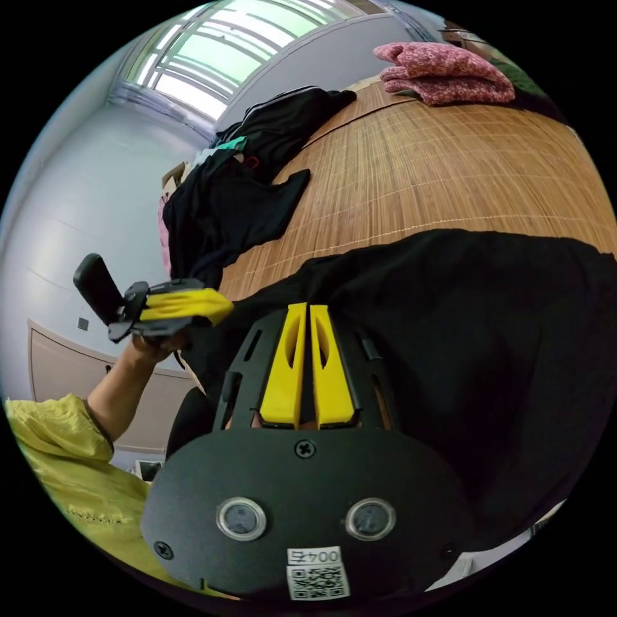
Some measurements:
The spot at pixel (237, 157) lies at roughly 42 centimetres from the camera.
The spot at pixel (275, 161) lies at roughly 46 centimetres from the camera.
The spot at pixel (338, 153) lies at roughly 30 centimetres from the camera.
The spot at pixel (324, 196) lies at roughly 28 centimetres from the camera.
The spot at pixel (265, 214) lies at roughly 38 centimetres from the camera.
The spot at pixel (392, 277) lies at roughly 13 centimetres from the camera.
